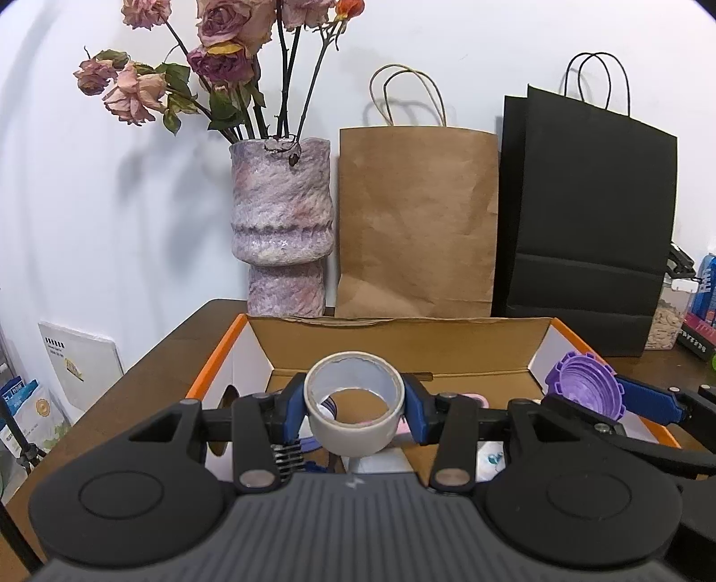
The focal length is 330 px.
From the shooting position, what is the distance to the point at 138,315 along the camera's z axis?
0.605 meters

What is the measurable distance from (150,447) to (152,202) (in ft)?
1.924

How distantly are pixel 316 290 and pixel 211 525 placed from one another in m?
0.396

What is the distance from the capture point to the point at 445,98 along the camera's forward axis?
38.9 cm

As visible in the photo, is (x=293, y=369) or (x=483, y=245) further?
(x=483, y=245)

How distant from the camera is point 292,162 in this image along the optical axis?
331mm

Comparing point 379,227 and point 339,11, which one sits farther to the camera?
point 379,227

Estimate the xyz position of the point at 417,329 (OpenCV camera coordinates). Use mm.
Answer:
(59, 30, 321)

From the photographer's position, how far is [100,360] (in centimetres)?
67.4

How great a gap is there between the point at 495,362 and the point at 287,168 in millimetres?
310

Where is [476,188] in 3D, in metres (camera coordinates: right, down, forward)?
(0.147, -0.135, 0.374)

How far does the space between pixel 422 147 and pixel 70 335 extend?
0.959 m

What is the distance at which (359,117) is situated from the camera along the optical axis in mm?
417

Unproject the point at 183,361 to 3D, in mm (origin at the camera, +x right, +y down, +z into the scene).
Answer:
(-203, 74, 351)

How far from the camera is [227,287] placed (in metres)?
0.546

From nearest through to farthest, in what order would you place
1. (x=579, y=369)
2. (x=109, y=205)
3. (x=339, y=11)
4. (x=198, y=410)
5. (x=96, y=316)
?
(x=198, y=410)
(x=579, y=369)
(x=339, y=11)
(x=109, y=205)
(x=96, y=316)

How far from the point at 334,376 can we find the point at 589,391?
147 mm

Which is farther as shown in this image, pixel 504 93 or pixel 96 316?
pixel 96 316

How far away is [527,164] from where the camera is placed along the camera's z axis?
314 millimetres

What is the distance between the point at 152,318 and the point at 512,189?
0.679 meters

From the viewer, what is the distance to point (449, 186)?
376mm

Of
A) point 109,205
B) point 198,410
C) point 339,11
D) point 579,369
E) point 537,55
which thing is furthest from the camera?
point 109,205

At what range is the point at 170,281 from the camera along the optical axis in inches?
22.06
